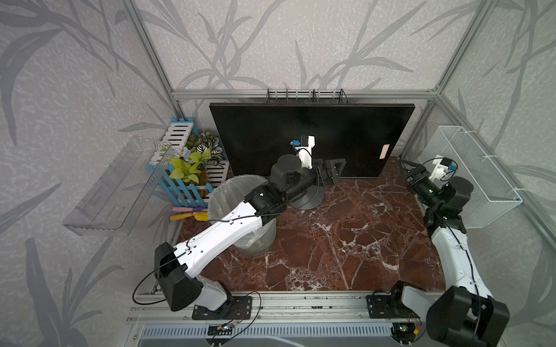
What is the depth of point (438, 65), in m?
0.89
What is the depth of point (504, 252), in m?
0.68
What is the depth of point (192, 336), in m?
0.70
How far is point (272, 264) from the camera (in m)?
0.85
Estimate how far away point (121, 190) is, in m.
0.72
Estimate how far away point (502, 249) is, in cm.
69.2
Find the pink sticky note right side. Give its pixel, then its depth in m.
(382, 155), 0.796 m
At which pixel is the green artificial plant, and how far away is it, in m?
(200, 146), 0.869 m
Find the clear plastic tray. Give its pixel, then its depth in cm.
(115, 203), 69.3 cm
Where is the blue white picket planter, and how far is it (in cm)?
(177, 136), 93.8 cm
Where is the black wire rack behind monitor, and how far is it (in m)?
(272, 94), 0.958 m
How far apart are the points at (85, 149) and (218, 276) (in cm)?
59.3
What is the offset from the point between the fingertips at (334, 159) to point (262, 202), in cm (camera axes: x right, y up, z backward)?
-19.6, -11.1, 14.3
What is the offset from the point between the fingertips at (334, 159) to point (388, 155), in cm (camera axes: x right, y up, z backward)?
23.4, 2.5, -15.1
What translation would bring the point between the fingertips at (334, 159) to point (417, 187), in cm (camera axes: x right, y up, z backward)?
26.6, -8.6, -2.3
